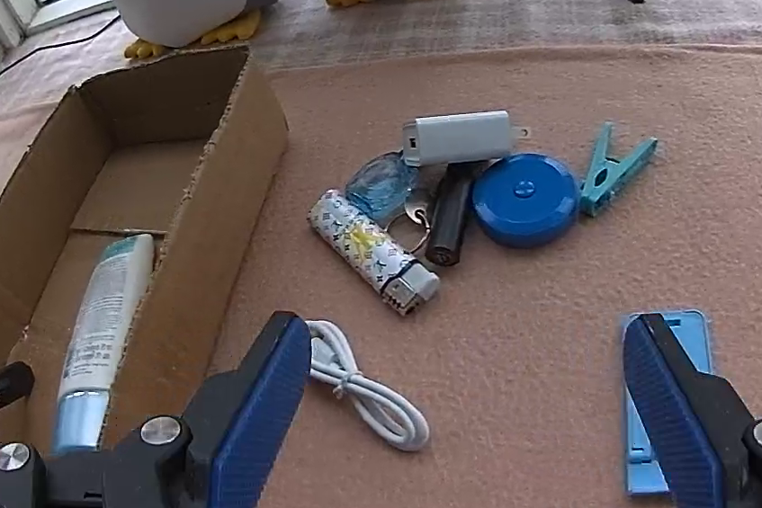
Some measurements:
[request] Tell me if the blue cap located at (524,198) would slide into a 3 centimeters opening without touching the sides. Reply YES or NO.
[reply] NO.
